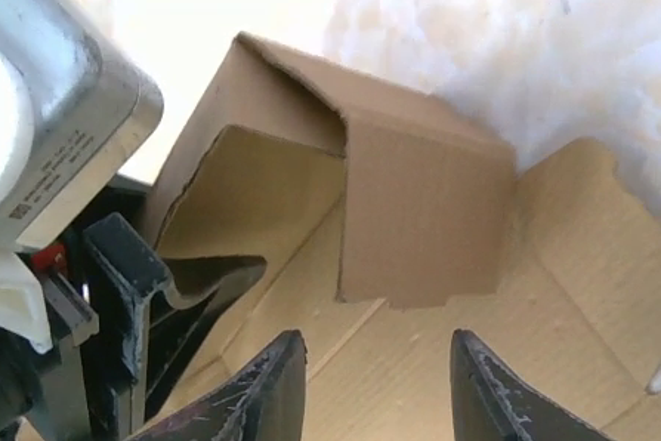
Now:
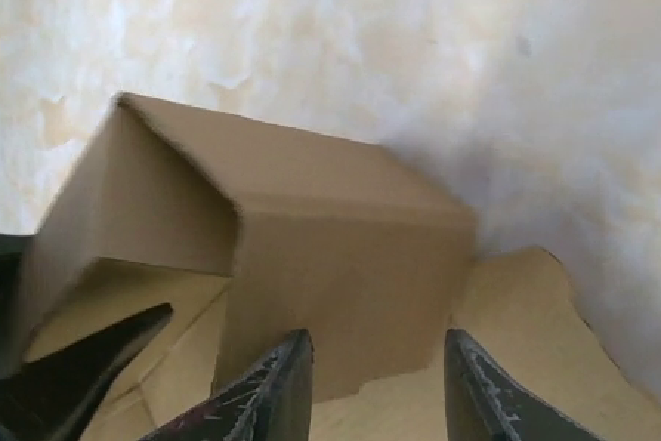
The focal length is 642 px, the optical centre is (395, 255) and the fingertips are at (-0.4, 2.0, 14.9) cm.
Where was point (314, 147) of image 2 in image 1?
[389, 90]
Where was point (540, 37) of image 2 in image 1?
out of view
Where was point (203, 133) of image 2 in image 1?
[307, 67]
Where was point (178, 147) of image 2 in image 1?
[289, 72]
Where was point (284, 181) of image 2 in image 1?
[372, 103]
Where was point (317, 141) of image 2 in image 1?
[391, 88]
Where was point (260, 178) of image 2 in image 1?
[355, 98]
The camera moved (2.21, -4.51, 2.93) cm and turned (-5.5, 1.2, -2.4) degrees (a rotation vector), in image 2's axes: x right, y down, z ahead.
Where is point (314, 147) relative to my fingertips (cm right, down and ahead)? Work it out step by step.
Match in image 1: (389, 90)
Lens distortion: small
With the camera's turn undone = (389, 90) rotated by (5.5, -1.2, 2.4) degrees = (384, 22)
Disparity in y = 22 − 147 = -125 px
Pixels from centre = 22 − 255 = -233 px
Depth = (focal length × move down − pixels from centre × move ahead) / disparity = (642 × (-4.51) − (-233) × 2.93) / (-125) = (-2895.42 − (-682.69)) / (-125) = -2212.73 / (-125) = 17.7 cm
Right of the camera = (x − centre x) × depth / focal length = (314 − 395) × 17.7 / 642 = -2.2 cm
Down from the camera = (y − centre y) × depth / focal length = (147 − 255) × 17.7 / 642 = -3.0 cm
From the fingertips = (right, down, depth) − fingertips = (-2.2, -3.0, 17.7) − (-0.4, 2.0, 14.9) = (-1.8, -5.0, 2.8) cm
Would closing now pinch that exact spot? no
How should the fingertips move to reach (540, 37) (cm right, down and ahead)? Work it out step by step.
Match in image 1: out of view, so can't triangulate
Depth by eye ≈ 18.3 cm
Right of the camera = (x − centre x) × depth / focal length = (540 − 395) × 18.3 / 642 = 4.1 cm
Down from the camera = (y − centre y) × depth / focal length = (37 − 255) × 18.3 / 642 = -6.2 cm
From the fingertips = (right, down, depth) − fingertips = (4.1, -6.2, 18.3) − (-0.4, 2.0, 14.9) = (4.5, -8.2, 3.4) cm
Would closing now pinch that exact spot? no
